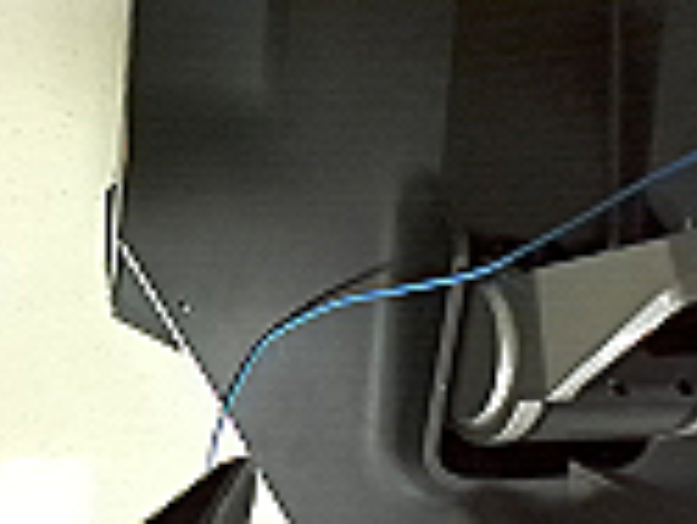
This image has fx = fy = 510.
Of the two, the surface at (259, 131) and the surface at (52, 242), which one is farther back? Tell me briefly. I think the surface at (52, 242).
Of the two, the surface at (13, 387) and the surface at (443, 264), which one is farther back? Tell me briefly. I think the surface at (13, 387).
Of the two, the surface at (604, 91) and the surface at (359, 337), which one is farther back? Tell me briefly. I think the surface at (604, 91).
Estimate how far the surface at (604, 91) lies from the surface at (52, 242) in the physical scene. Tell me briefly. That's roughly 61.4 cm.
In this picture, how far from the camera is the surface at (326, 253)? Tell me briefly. Its depth is about 35.8 cm.
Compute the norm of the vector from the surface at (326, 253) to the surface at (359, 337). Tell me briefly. About 6.5 cm apart.
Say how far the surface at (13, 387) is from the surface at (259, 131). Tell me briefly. Roughly 51.2 cm.
